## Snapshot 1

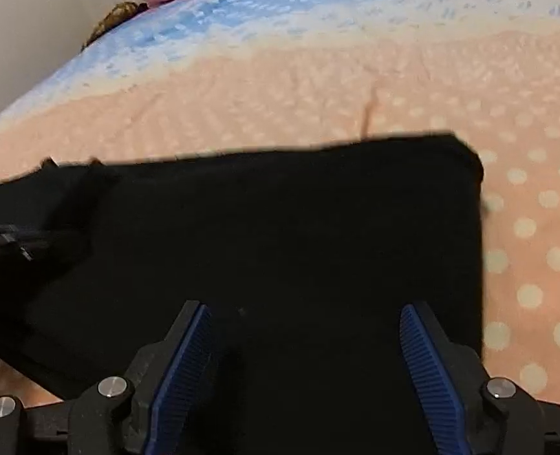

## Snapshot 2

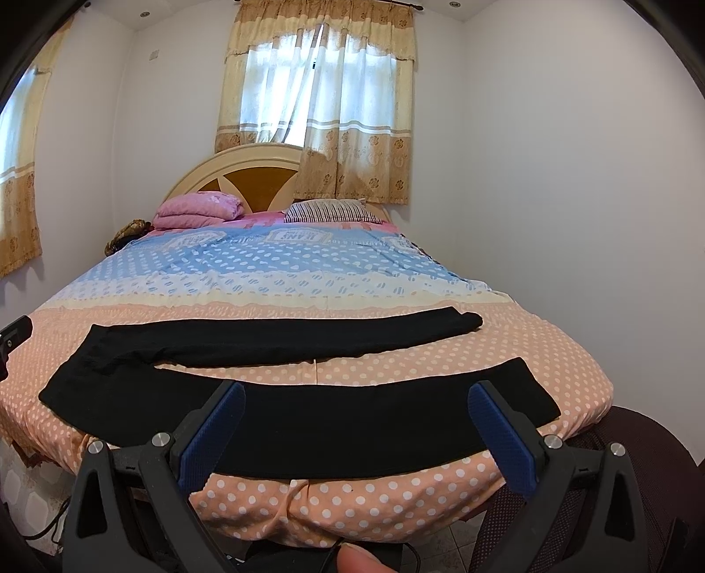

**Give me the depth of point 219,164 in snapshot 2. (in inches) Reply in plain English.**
It's about 65 inches away.

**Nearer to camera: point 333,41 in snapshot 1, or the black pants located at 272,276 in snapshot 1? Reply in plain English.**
I'd say the black pants located at 272,276 in snapshot 1.

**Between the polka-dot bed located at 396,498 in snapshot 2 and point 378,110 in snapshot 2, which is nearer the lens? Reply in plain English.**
The polka-dot bed located at 396,498 in snapshot 2 is in front.

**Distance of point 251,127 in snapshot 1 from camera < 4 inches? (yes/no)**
no

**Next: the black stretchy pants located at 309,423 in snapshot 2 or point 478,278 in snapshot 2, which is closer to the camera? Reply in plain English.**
Looks like the black stretchy pants located at 309,423 in snapshot 2.

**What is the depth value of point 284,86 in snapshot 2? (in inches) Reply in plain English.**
Estimated at 58 inches.

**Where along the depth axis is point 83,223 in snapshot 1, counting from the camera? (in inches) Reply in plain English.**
Approximately 8 inches.

